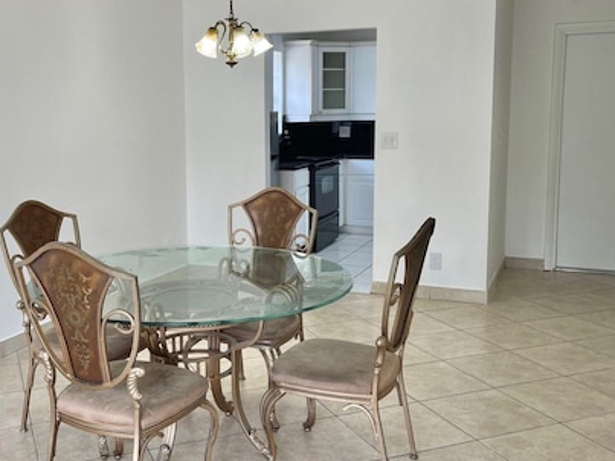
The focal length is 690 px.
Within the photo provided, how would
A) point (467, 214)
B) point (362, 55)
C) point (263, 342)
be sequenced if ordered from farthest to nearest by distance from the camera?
point (362, 55)
point (467, 214)
point (263, 342)

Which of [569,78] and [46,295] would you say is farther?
[569,78]

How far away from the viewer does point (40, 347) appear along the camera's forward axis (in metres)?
2.66

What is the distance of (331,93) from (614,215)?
3.21 metres

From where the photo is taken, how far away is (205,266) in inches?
124

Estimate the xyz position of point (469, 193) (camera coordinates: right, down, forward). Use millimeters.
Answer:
(1073, -254, 4749)

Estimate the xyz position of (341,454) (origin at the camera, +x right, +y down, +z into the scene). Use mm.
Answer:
(126, 868, 2759)

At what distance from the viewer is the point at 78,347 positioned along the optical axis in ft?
6.78

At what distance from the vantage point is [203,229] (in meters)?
5.46

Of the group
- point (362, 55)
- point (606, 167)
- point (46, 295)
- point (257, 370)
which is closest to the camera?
point (46, 295)

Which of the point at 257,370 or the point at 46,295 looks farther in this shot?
the point at 257,370

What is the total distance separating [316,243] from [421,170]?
76.2 inches

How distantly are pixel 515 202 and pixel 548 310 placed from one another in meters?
1.35

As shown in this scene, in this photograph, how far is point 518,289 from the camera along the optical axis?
17.3 feet

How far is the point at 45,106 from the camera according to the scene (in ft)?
12.6

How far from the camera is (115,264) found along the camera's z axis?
3.03 metres

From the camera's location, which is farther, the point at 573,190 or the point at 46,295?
the point at 573,190

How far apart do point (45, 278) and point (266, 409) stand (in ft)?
3.16

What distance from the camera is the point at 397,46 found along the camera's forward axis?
15.5 ft

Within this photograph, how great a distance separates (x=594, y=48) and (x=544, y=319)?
90.7 inches

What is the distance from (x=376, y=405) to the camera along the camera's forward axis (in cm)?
242

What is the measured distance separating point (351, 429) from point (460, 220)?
221cm

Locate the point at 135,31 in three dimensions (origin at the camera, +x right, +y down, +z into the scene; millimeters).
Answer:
(-1185, -1370, 4631)
